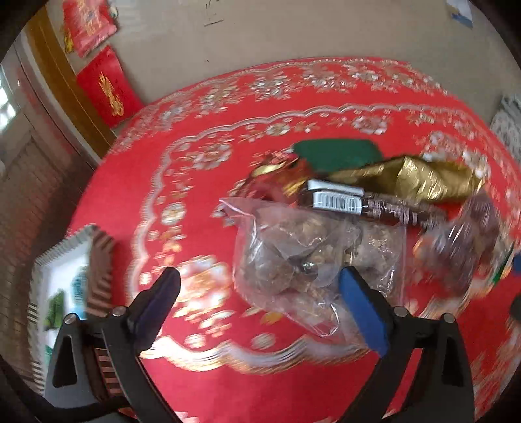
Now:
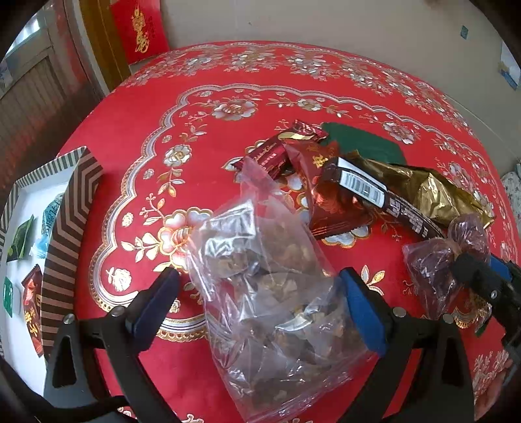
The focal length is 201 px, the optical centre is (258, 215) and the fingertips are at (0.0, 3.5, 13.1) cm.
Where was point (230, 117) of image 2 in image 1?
[210, 165]
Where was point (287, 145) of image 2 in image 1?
[260, 182]
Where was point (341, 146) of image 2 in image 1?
[312, 164]
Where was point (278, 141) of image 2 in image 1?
[253, 179]
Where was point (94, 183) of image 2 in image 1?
[108, 253]
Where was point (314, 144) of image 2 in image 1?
[285, 172]
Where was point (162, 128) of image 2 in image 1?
[154, 190]
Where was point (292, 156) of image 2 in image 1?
[267, 190]
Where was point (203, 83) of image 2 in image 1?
[180, 137]
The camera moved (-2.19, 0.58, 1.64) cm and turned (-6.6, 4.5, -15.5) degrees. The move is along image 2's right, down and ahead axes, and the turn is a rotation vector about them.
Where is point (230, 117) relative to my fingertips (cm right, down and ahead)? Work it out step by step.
Match in image 1: (210, 165)
Lens distortion: small
Corrected for the turn = (210, 165) rotated by (6.6, -4.5, 15.5) degrees = (210, 124)
Shift in x = 210 - 230 = -20 px
Pixels from centre = 210 - 258 = -48 px
Depth = (focal length * move right - pixels from centre * move ahead) / shift = (201 * (-2.19) - (-48) * 1.64) / (-20) = (-440.19 - (-78.72)) / (-20) = -361.47 / (-20) = 18.1 cm
Right of the camera ≈ -2.7 cm
Down from the camera ≈ -9.7 cm
From the fingertips = (right, down, depth) - fingertips = (-2.7, -9.7, 18.1) - (0.0, 3.5, 13.1) = (-2.7, -13.2, 5.0) cm
Is that point where the fingertips would close? no
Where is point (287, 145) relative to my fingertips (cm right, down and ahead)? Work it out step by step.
Match in image 1: (260, 182)
Lens distortion: small
Corrected for the turn = (260, 182) rotated by (6.6, -4.5, 15.5) degrees = (256, 158)
Shift in x = 256 - 287 = -31 px
Pixels from centre = 256 - 258 = -2 px
Depth = (focal length * move right - pixels from centre * move ahead) / shift = (201 * (-2.19) - (-2) * 1.64) / (-31) = (-440.19 - (-3.28)) / (-31) = -436.91 / (-31) = 14.1 cm
Right of the camera ≈ 2.1 cm
Down from the camera ≈ -5.2 cm
From the fingertips = (right, down, depth) - fingertips = (2.1, -5.2, 14.1) - (0.0, 3.5, 13.1) = (2.1, -8.7, 1.0) cm
Is that point where the fingertips would close? no
